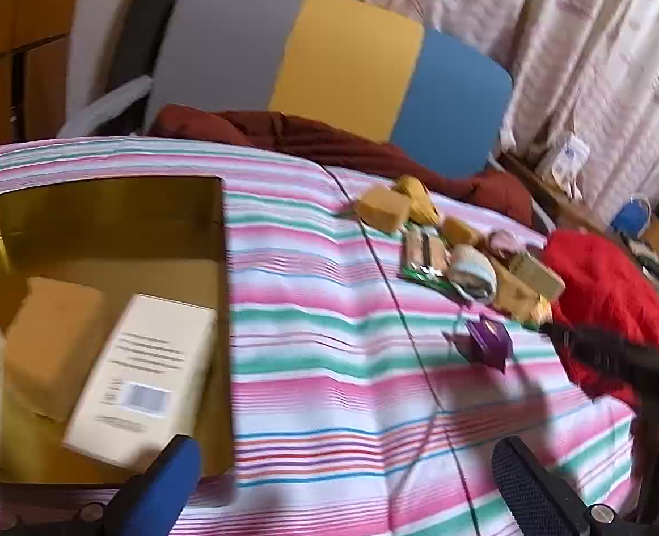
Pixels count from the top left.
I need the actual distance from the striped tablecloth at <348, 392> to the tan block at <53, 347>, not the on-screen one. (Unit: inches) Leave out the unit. 7.8
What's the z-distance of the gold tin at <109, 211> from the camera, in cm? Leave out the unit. 29.8
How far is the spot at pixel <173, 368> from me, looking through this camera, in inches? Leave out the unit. 5.9
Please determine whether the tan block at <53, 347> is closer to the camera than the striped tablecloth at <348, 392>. Yes.
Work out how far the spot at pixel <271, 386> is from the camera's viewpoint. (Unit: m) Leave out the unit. 0.217
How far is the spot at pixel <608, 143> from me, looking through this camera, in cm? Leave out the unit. 117.5
